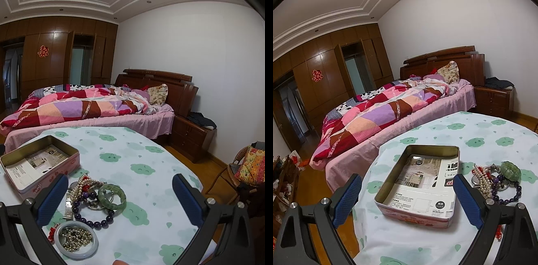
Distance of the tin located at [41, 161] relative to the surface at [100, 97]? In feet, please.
3.8 ft.
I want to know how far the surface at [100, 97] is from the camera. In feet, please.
4.4 ft.
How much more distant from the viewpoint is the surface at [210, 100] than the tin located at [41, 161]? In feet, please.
4.1 ft.
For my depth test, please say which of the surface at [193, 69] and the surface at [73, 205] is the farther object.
The surface at [193, 69].
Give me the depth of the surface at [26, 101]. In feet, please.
3.6 ft.
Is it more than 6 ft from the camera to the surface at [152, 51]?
Yep.
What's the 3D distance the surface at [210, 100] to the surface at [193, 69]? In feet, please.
1.9 ft.
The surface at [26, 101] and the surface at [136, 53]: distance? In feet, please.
8.4 ft.
